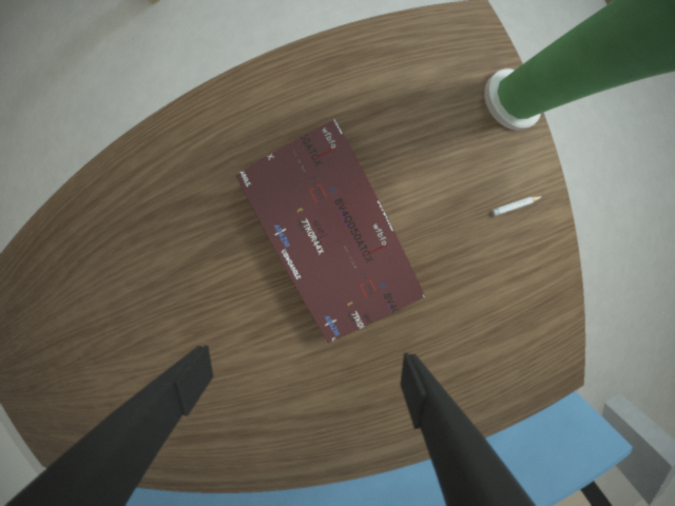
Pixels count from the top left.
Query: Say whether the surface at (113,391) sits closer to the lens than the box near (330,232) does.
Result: Nope.
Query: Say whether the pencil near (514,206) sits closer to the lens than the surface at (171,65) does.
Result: Yep.
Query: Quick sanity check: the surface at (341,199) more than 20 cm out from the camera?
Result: Yep.
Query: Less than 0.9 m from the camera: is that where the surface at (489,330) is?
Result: Yep.
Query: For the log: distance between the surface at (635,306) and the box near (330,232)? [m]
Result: Approx. 1.726 m.
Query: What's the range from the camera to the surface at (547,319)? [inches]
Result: Approx. 15.9 in.
